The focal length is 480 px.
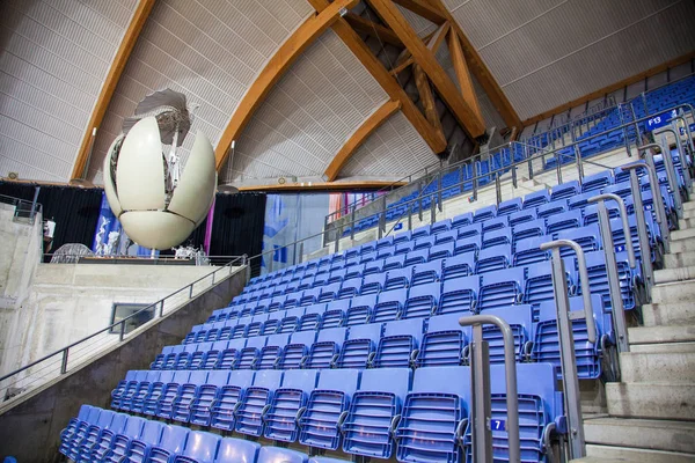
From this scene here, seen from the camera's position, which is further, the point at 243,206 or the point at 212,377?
the point at 243,206

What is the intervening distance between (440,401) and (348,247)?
27.4 feet

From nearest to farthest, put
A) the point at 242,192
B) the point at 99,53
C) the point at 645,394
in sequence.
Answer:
the point at 645,394, the point at 99,53, the point at 242,192

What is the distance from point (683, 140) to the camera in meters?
6.13

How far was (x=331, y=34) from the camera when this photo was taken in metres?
17.5

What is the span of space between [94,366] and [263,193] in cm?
1289

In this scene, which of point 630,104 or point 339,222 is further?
point 339,222

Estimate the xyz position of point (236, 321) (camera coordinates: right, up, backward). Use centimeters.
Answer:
(-175, -142, -751)

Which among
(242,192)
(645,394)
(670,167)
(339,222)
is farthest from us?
(242,192)

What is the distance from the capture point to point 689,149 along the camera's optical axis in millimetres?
5461

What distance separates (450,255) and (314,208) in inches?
545

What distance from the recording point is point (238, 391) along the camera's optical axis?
4.36m

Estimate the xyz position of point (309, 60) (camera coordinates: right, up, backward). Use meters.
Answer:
(-1.43, 6.49, -18.08)

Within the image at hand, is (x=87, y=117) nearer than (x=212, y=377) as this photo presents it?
No

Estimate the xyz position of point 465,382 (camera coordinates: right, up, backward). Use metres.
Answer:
(0.73, -0.94, -2.95)

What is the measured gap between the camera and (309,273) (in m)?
9.06

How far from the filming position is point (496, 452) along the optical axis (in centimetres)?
243

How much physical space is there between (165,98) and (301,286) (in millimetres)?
6694

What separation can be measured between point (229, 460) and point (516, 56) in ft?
60.7

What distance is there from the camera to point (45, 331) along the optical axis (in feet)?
34.6

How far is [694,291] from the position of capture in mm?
3049

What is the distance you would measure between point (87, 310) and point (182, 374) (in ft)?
21.5

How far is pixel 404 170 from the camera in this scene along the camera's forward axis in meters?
20.7
